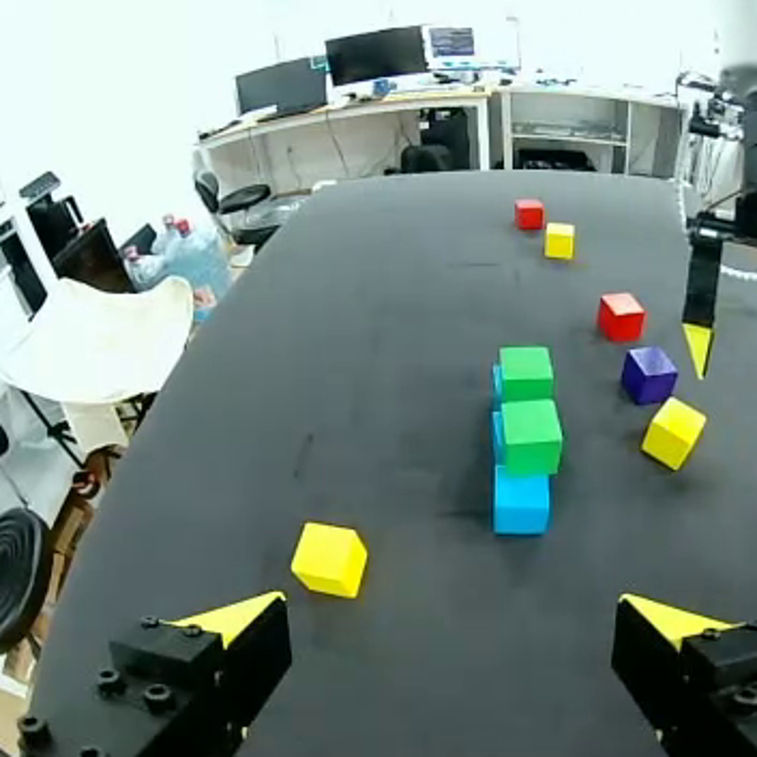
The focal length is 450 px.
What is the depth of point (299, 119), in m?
1.96
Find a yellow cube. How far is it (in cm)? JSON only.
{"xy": [674, 432], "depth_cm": 26.6}
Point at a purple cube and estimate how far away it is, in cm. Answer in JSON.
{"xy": [650, 374], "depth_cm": 30.0}
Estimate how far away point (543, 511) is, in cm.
24.4
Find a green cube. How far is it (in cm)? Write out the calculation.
Position in the image: (530, 432)
Edge pixels: (531, 402), (535, 475)
Apparent size = √((535 - 531)² + (475 - 402)²) = 73 px
True size ≈ 4.0 cm
Depth = focal length · true size / apparent size = 450 · 4.0 / 73 = 24.7 cm
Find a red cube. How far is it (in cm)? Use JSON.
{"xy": [622, 314], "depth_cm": 35.1}
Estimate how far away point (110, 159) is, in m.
1.50
